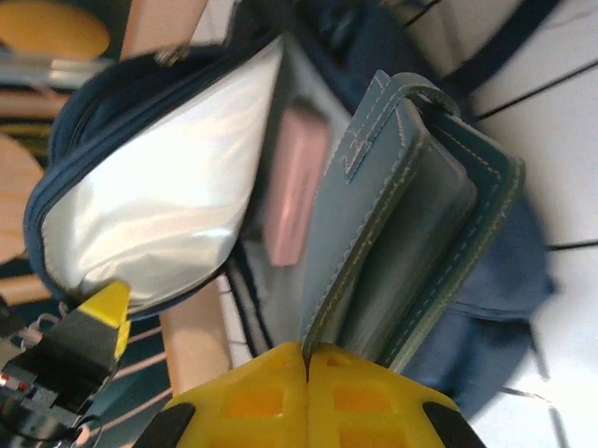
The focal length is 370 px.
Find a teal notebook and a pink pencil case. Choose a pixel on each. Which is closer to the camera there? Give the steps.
Teal notebook: pixel (411, 215), depth ~ 8.3 cm
Pink pencil case: pixel (294, 187), depth ~ 35.6 cm
Depths: 8.3 < 35.6
Closer: teal notebook
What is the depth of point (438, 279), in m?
0.084
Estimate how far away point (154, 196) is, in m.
0.293
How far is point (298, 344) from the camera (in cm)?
8.8
